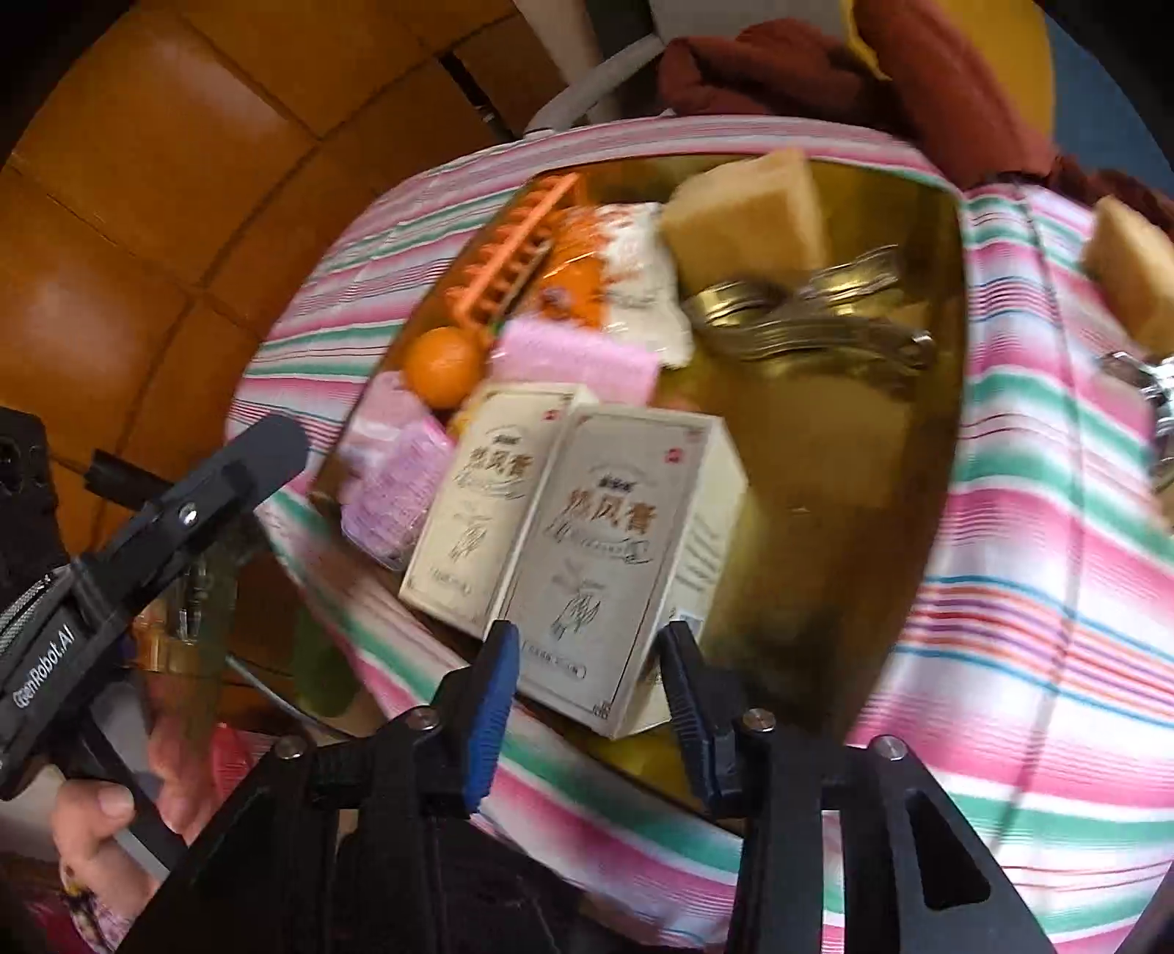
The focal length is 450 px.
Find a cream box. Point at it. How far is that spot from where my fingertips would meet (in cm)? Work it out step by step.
Where the fingertips would meet: at (588, 638), depth ~ 12.9 cm
Cream box: at (633, 521), depth ~ 12.8 cm
Forward = object depth - fingertip depth = 12.8 - 12.9 = -0.1 cm
Right of the fingertips ~ 1.3 cm
Down from the fingertips ~ -3.4 cm
Straight-line distance = sqrt(forward**2 + right**2 + down**2) = sqrt((-0.1)**2 + 1.3**2 + (-3.4)**2) = 3.6 cm
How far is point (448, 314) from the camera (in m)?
0.233
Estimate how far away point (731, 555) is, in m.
0.171
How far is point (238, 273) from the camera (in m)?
0.538
